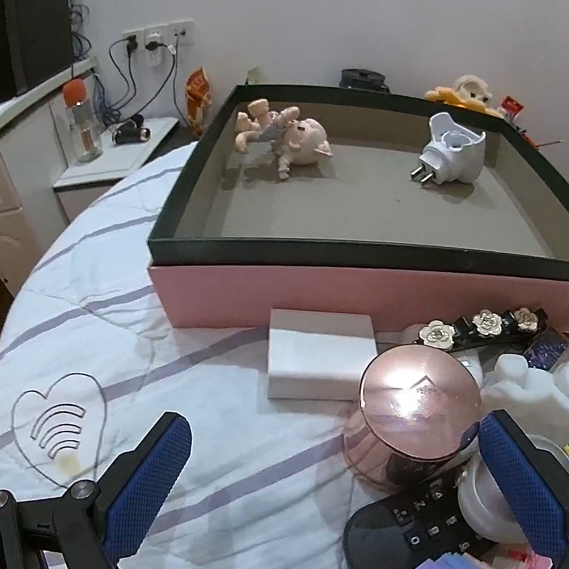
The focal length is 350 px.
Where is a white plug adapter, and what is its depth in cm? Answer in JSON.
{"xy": [453, 155], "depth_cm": 25.4}
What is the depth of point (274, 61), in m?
0.859
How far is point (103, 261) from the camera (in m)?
0.192
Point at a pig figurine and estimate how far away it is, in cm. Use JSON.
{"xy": [289, 138], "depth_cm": 24.7}
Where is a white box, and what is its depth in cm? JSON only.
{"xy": [320, 353], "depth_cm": 15.2}
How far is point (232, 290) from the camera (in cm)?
15.4
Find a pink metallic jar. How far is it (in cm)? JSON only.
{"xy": [411, 423], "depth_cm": 10.7}
